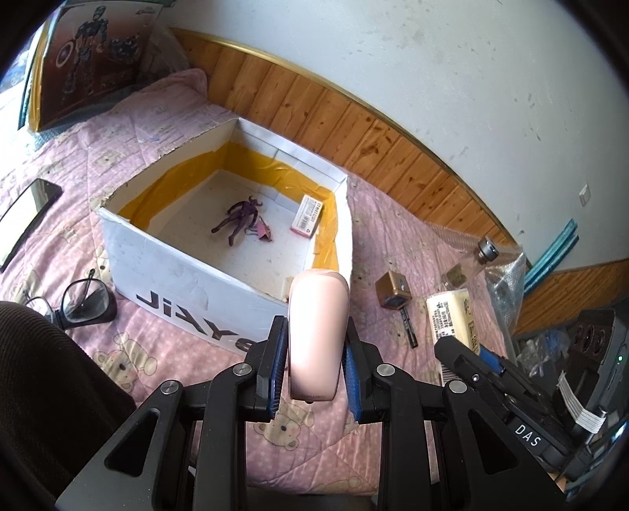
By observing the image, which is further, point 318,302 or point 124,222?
point 124,222

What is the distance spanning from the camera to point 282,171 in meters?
0.41

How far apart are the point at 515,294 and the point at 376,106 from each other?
996 millimetres

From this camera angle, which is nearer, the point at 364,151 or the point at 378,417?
the point at 378,417

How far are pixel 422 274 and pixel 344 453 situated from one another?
0.48 metres

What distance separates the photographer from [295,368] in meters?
0.09

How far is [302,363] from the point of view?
0.296 feet

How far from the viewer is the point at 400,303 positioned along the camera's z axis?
16.60 inches

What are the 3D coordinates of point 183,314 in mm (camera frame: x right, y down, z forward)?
(-123, 51, 207)

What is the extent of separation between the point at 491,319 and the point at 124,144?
3.832 feet

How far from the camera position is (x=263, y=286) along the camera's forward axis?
0.32 meters

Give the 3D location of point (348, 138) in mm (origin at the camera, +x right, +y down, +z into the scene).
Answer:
(118, -385, 694)

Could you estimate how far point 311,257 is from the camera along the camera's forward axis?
0.39m

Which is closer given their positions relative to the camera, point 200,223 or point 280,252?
point 200,223

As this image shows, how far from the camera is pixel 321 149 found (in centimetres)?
73.0

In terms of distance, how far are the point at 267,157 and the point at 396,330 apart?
0.38m

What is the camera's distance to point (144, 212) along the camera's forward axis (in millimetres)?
217
